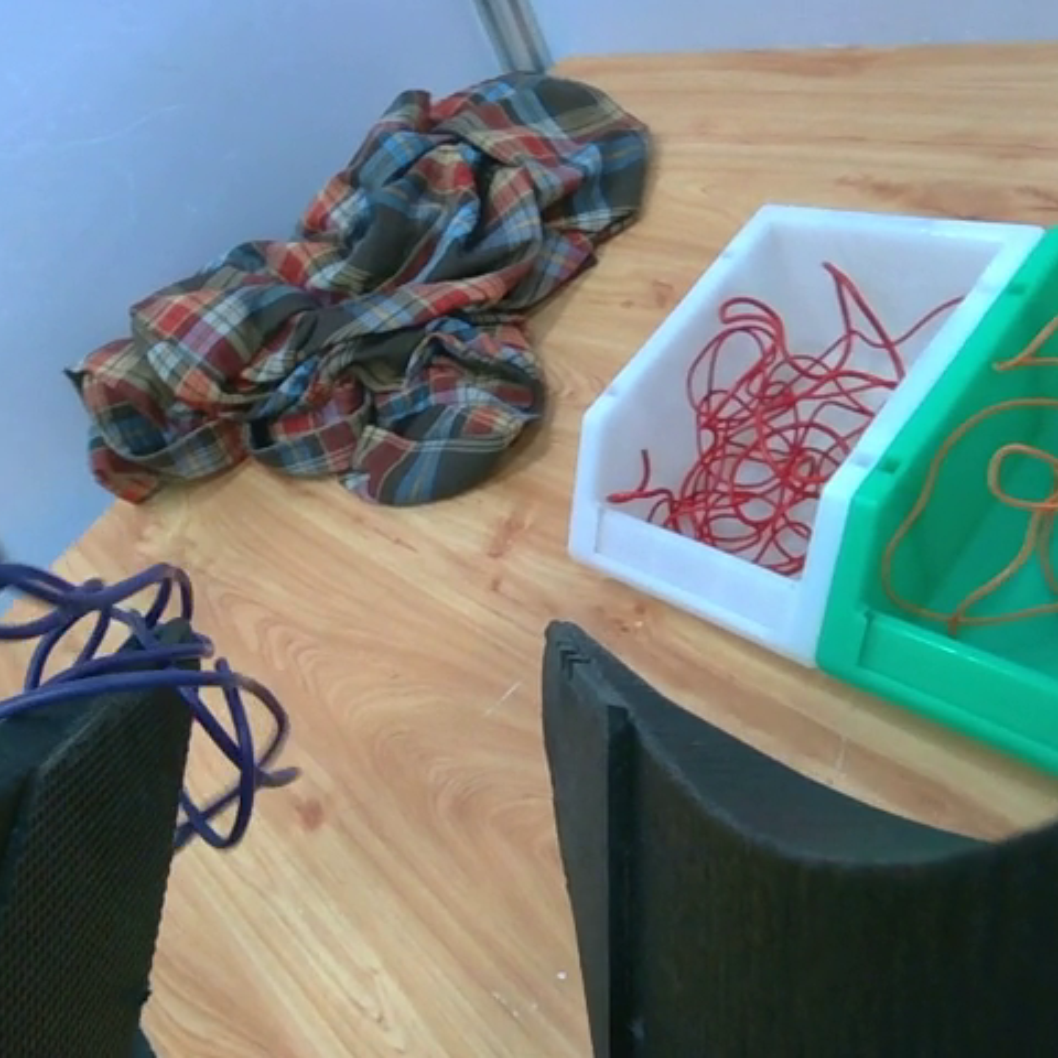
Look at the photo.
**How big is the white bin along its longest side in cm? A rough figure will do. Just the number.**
19

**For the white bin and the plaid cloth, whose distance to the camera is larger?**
plaid cloth

